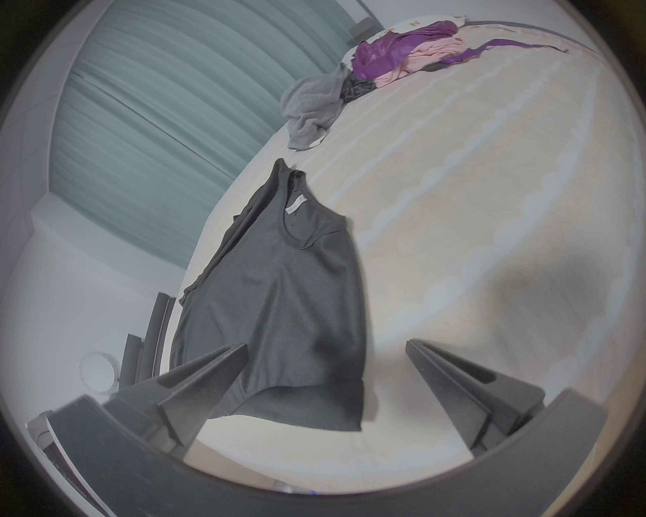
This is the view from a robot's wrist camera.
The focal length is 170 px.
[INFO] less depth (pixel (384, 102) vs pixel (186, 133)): Pixel (384, 102).
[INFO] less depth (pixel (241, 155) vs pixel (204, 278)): Pixel (204, 278).
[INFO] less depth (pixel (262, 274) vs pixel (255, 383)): Pixel (255, 383).
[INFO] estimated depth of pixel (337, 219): 169 millimeters.
